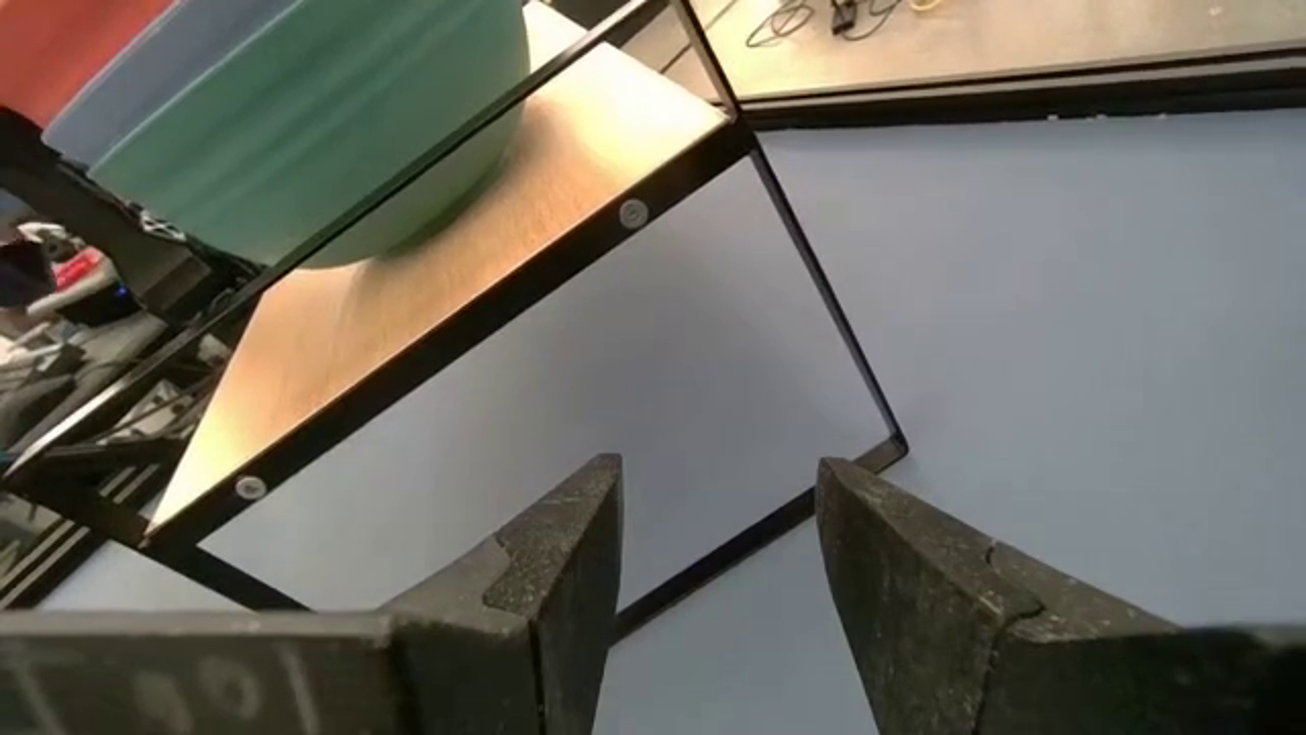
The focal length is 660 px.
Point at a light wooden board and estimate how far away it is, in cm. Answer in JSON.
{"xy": [609, 121], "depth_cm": 22.0}
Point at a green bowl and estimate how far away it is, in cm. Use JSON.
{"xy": [360, 78], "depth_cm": 17.7}
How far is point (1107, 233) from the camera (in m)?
0.285
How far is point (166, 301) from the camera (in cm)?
56.3
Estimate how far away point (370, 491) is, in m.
0.446
